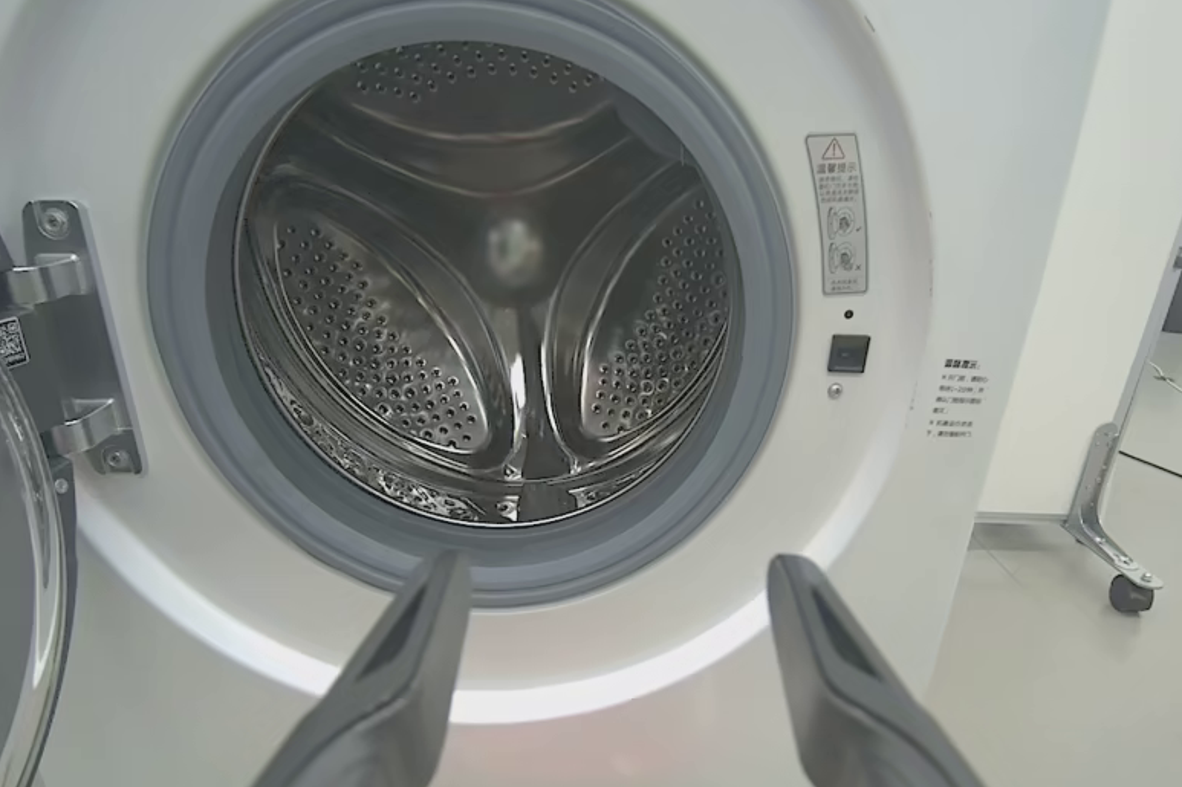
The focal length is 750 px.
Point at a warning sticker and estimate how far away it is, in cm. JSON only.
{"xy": [832, 147], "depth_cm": 32.9}
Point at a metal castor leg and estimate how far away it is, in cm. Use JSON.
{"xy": [1130, 598], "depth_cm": 101.4}
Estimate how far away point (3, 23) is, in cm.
28.6
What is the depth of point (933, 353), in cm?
36.2
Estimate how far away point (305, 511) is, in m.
0.406
